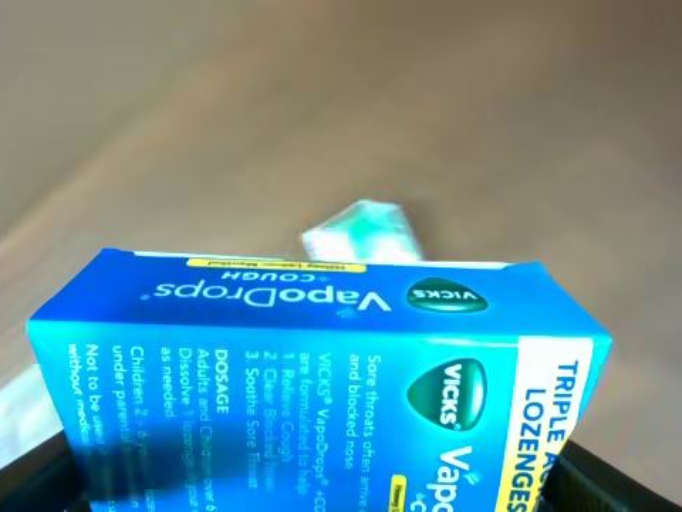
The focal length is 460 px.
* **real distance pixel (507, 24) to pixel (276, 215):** 20.1 cm
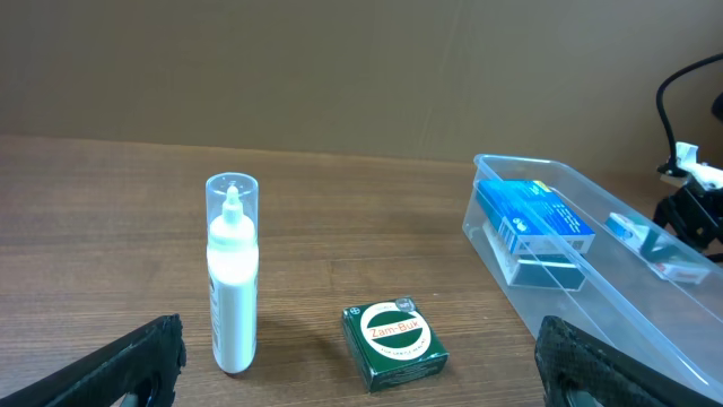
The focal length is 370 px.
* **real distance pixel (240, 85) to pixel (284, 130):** 9.4 cm
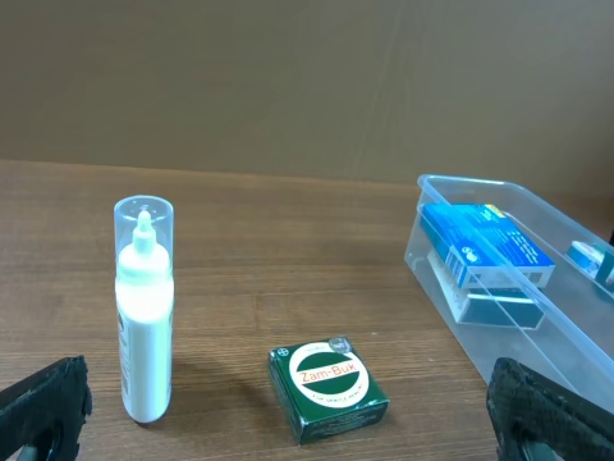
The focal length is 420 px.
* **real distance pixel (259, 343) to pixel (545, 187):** 66.1 cm
